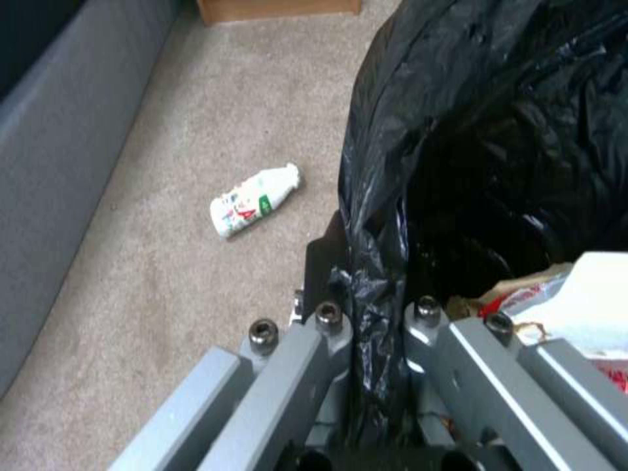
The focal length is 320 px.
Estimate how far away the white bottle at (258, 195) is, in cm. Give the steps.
True size ≈ 14.5 cm
Edges: (213, 222), (298, 172)
Size in pixels = √((298 − 213)² + (222 − 172)²) = 99 px
Depth = focal length × true size / size in pixels = 320 × 14.5 / 99 = 46.9 cm
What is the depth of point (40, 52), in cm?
48.8
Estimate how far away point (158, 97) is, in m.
0.73
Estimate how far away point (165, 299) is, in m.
0.50
